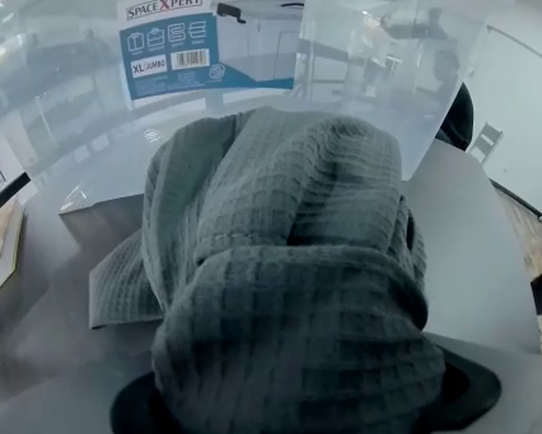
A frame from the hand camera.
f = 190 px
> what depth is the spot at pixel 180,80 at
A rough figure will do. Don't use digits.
One hundred thirty-eight millimetres.
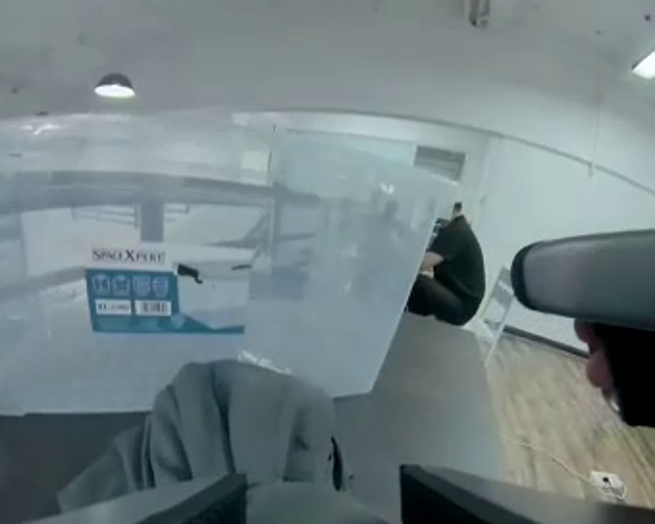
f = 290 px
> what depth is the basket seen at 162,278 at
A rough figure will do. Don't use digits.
Two hundred thirty-one millimetres.
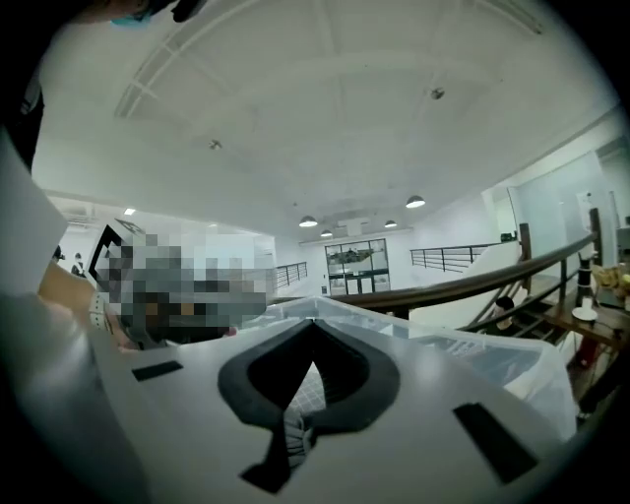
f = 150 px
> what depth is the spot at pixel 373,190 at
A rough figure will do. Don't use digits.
Four thousand seven hundred ninety-seven millimetres.
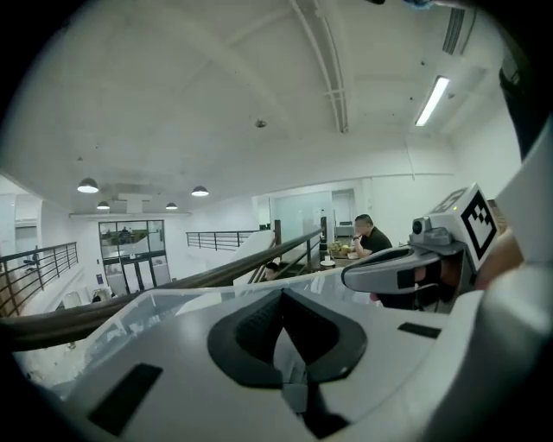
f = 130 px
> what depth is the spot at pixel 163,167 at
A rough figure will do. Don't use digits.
Three thousand four hundred two millimetres.
